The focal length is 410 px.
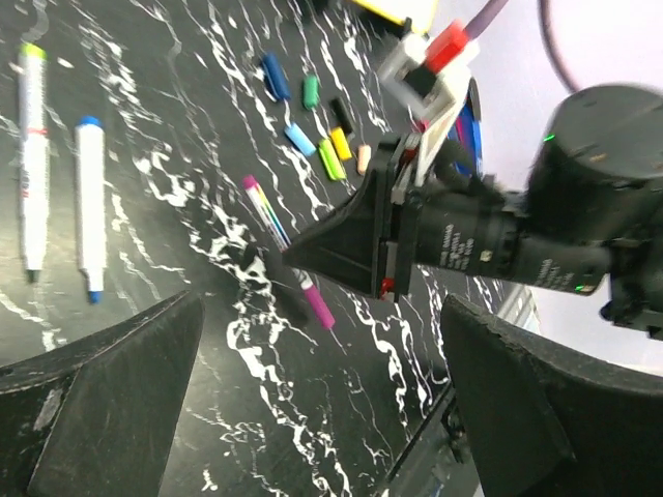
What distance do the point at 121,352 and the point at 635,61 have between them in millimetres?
703

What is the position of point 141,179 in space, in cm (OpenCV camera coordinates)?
(-12.2, -4.8, 27.0)

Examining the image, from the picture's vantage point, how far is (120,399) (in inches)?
3.53

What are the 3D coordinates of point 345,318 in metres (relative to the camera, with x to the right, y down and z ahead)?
(0.020, 0.064, 0.389)

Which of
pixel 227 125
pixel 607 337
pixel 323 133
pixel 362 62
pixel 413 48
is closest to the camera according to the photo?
pixel 413 48

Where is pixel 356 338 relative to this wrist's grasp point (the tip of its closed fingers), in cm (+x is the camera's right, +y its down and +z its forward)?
(3.4, 6.6, 24.7)

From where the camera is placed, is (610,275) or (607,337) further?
(607,337)

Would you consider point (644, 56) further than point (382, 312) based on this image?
Yes

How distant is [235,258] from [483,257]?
177 millimetres

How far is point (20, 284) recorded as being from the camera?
213 mm

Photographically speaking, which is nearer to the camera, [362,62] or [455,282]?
[362,62]

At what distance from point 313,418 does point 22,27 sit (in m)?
0.34

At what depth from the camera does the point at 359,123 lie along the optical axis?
0.46 m

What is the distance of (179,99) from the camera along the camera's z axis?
30.1 centimetres

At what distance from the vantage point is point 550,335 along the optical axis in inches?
29.95

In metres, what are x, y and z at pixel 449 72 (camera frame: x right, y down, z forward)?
(0.062, -0.089, 0.202)

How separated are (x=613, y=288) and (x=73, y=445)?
268 mm

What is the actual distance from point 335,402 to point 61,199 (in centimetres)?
26.3

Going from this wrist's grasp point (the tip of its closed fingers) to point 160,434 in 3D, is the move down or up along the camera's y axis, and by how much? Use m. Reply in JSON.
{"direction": "down", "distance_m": 0.031}

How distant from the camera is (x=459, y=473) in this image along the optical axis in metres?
0.48

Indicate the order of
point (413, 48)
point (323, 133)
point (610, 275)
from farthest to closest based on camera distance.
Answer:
point (323, 133) → point (610, 275) → point (413, 48)

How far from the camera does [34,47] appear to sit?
0.755 feet

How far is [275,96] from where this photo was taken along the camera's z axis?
37.2 cm

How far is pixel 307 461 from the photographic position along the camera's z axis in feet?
1.07

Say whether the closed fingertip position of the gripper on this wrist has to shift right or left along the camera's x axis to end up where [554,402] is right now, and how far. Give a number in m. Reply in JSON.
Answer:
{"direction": "right", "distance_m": 0.044}

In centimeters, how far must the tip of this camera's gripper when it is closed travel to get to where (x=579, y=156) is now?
12.6

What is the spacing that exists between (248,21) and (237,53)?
0.04 meters
